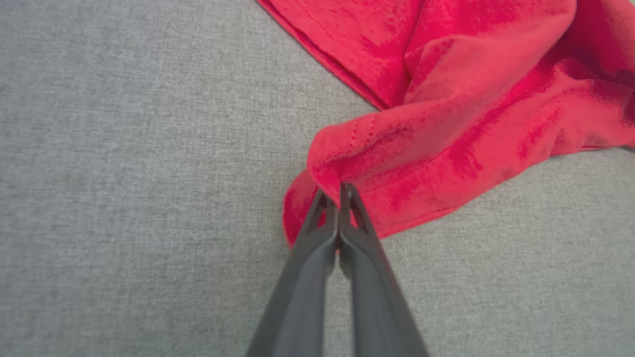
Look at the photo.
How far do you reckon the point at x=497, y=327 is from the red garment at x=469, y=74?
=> Approximately 11.9 cm
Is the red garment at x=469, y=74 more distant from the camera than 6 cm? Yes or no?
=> Yes
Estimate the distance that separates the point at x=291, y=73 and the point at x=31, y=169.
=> Approximately 11.4 cm
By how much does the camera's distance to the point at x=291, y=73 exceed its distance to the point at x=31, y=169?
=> Approximately 4.0 cm
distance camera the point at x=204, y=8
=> Approximately 15.0 cm
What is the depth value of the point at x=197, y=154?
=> Approximately 12.2 cm
